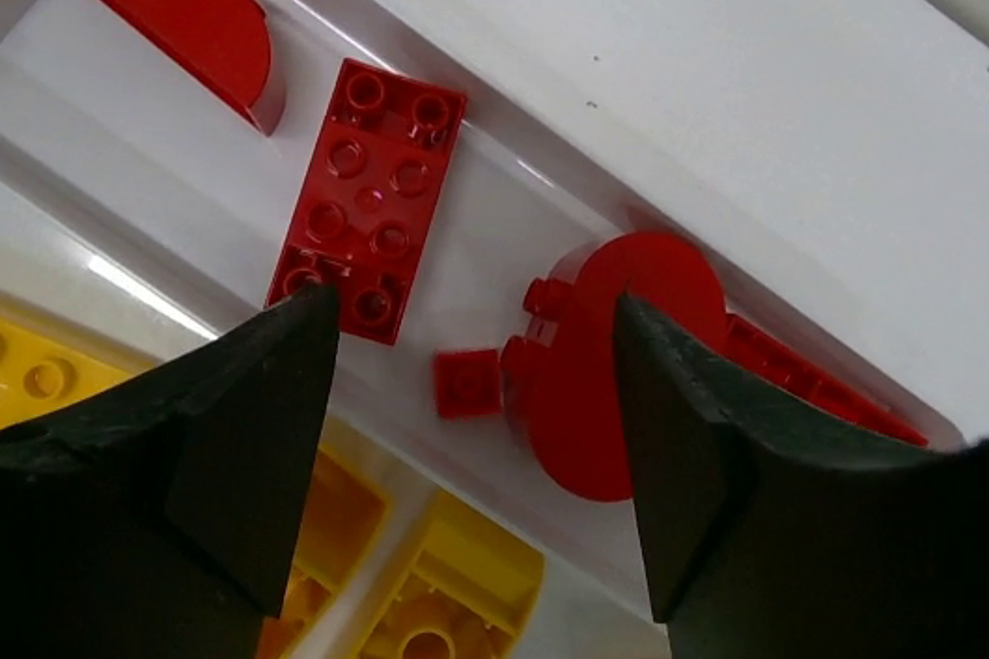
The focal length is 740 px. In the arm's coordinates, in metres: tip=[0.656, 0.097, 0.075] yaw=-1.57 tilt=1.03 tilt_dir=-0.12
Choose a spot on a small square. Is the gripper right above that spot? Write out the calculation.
Small square: at (463, 385)
Going straight down, the gripper lands at: (444, 313)
Error right in the picture ≈ 0.004 m
Error up in the picture ≈ -0.018 m
Picture right, in the arm's axes = (cos(yaw), sin(yaw)) = (cos(-1.57), sin(-1.57)) = (0.001, -1.000)
Picture up, in the arm's axes = (-sin(yaw), cos(yaw)) = (1.000, 0.001)
Move = error right · picture right + error up · picture up = 0.004 · (0.001, -1.000) + (-0.018) · (1.000, 0.001) = (-0.018, -0.004) m
Goal = tip + move = (0.656, 0.097) + (-0.018, -0.004) = (0.638, 0.093) m
Distance to move = √((-0.018)² + (-0.004)²) = 0.018 m
Lined up (within 0.02 m)? 0.018 < 0.02, so yes
